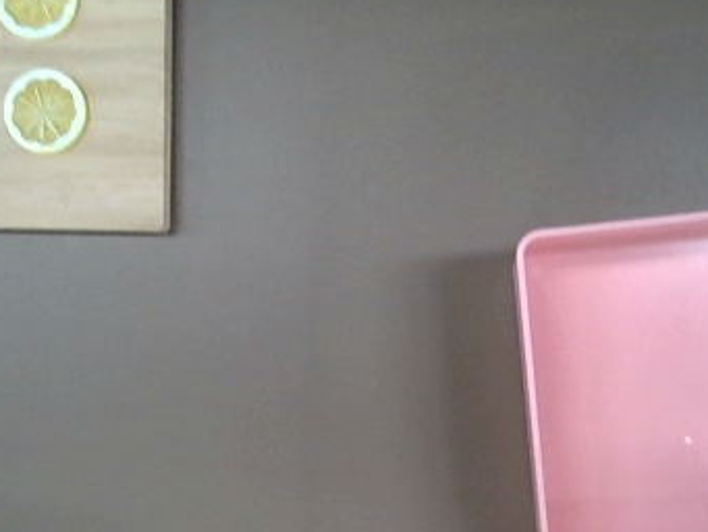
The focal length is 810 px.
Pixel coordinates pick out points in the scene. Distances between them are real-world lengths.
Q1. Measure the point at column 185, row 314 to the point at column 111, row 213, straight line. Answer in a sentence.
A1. They're about 8.9 cm apart.

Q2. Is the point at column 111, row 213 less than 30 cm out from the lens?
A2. no

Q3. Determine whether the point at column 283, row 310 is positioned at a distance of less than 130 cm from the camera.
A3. yes

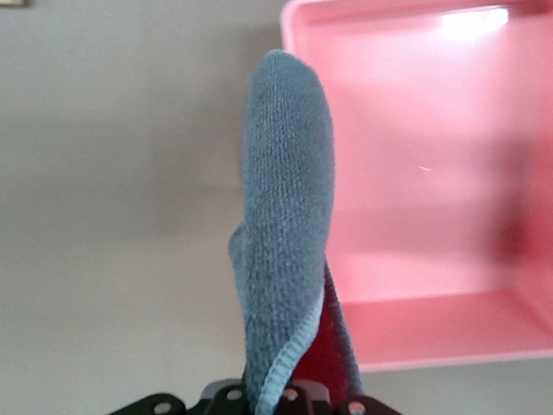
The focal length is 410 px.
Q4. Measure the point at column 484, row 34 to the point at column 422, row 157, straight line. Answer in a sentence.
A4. They're about 12.3 cm apart.

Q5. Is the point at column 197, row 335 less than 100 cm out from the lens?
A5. yes

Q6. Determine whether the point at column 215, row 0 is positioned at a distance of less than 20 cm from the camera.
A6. no

